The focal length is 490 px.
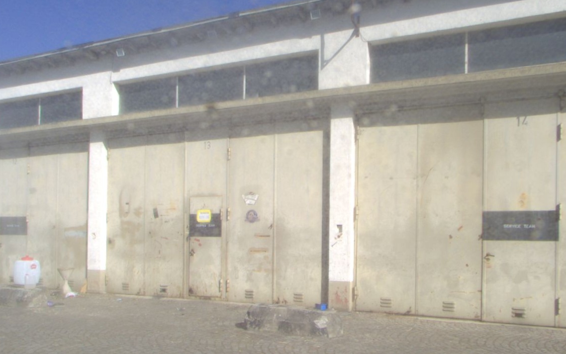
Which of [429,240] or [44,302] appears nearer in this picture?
[429,240]

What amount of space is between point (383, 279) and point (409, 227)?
1.01 meters

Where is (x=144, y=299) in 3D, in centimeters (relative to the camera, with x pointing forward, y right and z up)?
(1068, -308, -261)

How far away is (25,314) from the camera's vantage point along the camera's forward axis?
8440mm

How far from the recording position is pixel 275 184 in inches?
390

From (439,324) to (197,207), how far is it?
5.38 meters

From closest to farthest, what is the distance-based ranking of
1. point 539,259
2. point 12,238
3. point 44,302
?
point 539,259 < point 44,302 < point 12,238

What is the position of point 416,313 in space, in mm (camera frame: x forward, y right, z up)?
(8535, 2335, -2296)

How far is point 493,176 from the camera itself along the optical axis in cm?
836

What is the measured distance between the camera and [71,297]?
1062 centimetres

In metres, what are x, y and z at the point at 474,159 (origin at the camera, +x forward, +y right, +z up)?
(8.50, 3.22, 0.27)

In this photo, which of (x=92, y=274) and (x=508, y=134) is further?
(x=92, y=274)

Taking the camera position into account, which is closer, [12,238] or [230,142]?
[230,142]

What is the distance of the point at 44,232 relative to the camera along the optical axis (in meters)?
12.3

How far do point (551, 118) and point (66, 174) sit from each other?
10564mm

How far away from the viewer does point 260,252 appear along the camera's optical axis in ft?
32.4

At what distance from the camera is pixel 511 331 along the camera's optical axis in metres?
7.72

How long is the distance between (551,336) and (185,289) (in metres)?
6.93

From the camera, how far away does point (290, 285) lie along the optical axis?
953 centimetres

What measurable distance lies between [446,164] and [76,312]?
7204 mm

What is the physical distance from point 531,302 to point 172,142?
7657mm

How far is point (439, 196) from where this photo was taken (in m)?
8.65

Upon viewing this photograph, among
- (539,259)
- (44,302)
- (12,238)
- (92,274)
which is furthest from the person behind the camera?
(12,238)
